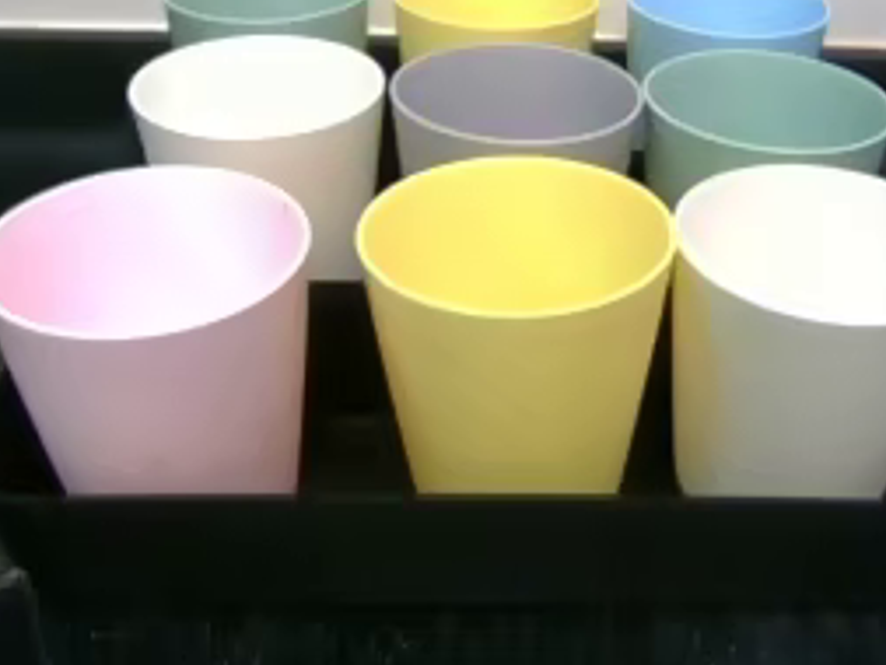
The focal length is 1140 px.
If the yellow cup at pixel (516,246) and the white cup at pixel (835,264) traded places, would the white cup at pixel (835,264) end up to the left or right of the yellow cup at pixel (516,246)?
(A) right
(B) left
(B)

If the white cup at pixel (835,264) drifted to the right in the image, would it gain clearance from the pink cup at pixel (141,295)?
(A) yes
(B) no
(A)

In a left-right mirrored copy of the photo, which side of the pink cup at pixel (141,295) is the yellow cup at pixel (516,246) on, right or left?
(A) left
(B) right
(A)

